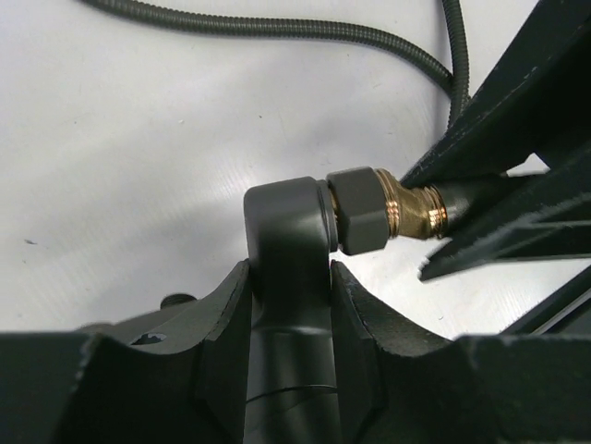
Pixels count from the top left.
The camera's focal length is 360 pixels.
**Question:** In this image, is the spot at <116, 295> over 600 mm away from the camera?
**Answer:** no

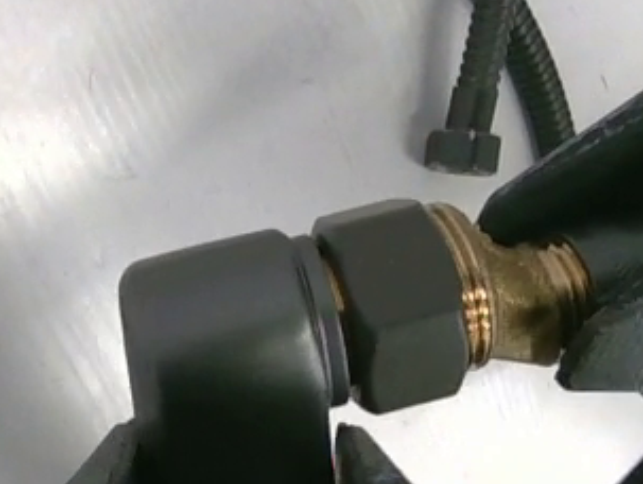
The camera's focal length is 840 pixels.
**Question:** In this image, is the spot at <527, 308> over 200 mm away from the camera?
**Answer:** no

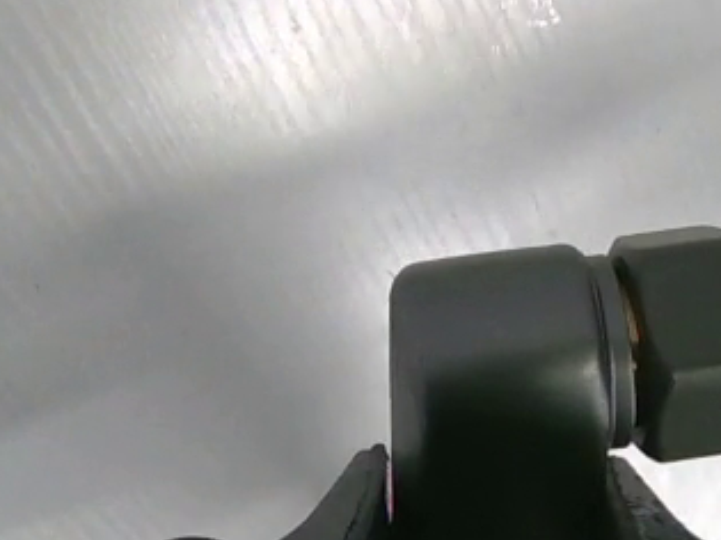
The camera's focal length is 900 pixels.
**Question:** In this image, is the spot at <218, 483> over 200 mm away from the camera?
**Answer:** yes

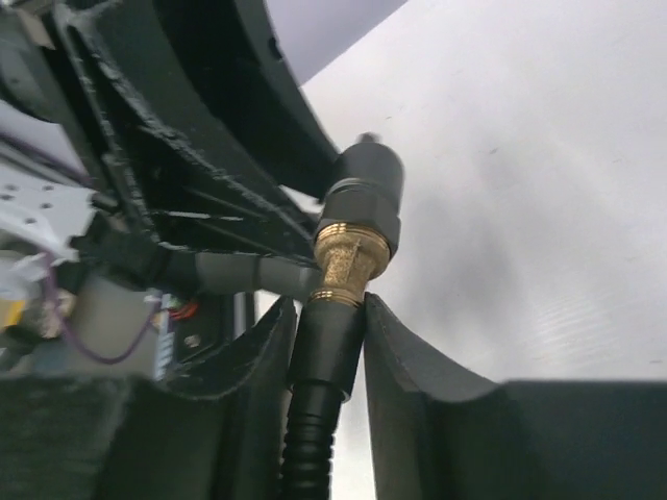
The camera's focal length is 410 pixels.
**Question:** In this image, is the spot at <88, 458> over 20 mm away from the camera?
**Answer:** yes

